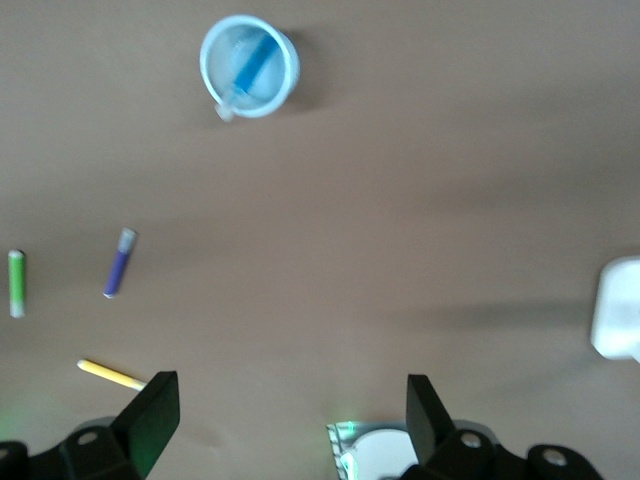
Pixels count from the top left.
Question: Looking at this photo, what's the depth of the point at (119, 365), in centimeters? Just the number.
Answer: 70.6

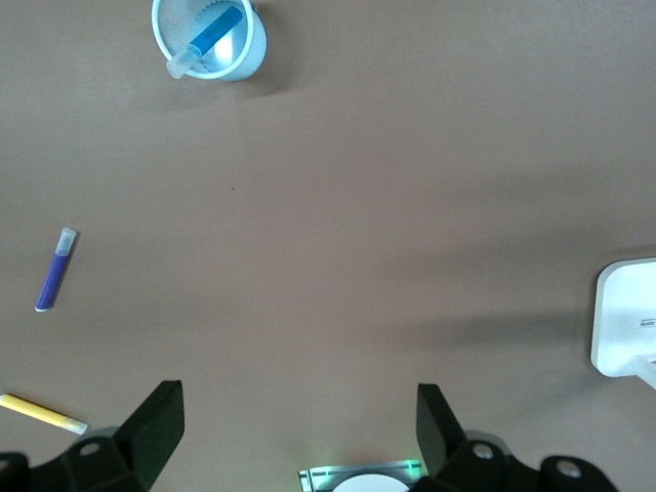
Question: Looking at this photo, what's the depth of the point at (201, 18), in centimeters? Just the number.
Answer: 42.8

